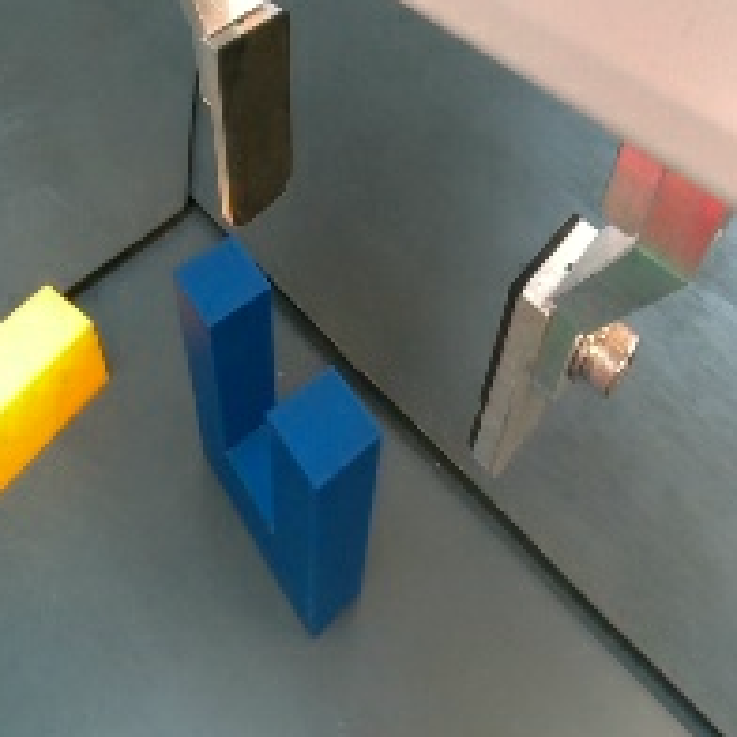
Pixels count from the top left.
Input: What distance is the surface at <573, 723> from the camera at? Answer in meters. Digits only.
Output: 0.263
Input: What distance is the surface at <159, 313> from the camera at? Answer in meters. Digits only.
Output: 0.365
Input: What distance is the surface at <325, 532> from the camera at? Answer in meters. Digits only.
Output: 0.217
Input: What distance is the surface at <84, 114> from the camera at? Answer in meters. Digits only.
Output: 0.362
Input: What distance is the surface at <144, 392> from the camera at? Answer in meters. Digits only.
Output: 0.332
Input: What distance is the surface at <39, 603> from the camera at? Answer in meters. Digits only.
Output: 0.264
